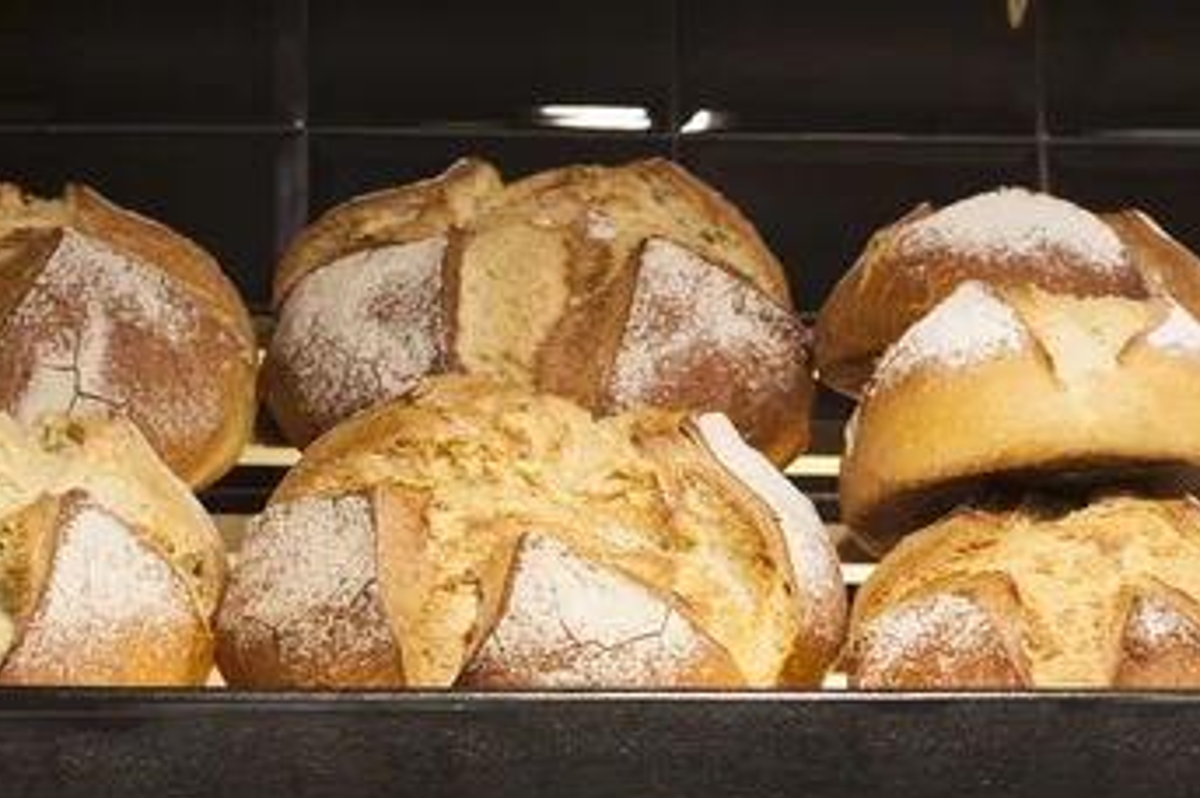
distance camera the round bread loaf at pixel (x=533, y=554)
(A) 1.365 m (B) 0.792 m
(A)

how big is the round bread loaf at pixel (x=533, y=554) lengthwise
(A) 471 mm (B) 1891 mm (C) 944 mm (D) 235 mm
(D)

